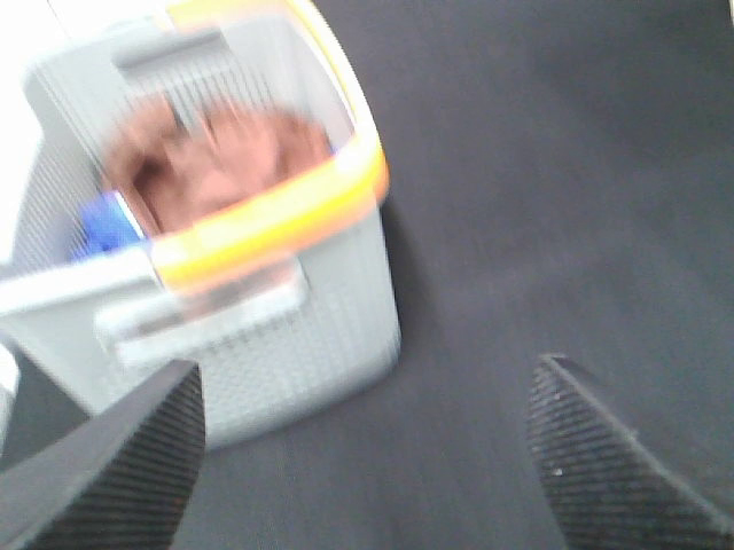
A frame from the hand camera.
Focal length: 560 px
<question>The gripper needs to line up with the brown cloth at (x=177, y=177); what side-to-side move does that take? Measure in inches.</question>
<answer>6.1 inches to the left, more or less.</answer>
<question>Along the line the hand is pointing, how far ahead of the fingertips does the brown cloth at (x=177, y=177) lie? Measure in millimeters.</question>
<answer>377 millimeters along the approach axis.</answer>
